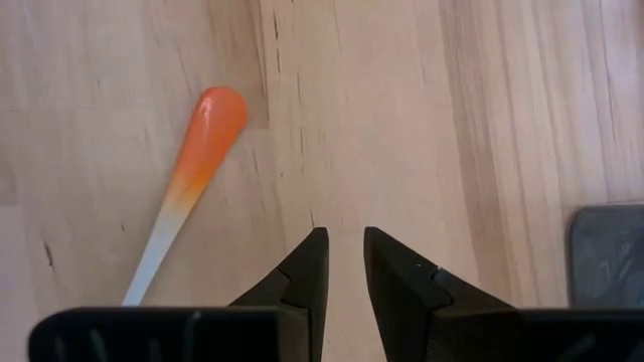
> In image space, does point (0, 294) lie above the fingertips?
no
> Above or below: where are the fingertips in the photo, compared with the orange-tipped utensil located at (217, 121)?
below
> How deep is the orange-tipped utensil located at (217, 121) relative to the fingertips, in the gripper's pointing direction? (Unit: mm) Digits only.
41
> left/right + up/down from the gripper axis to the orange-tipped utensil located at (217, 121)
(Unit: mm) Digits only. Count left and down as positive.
53, -32
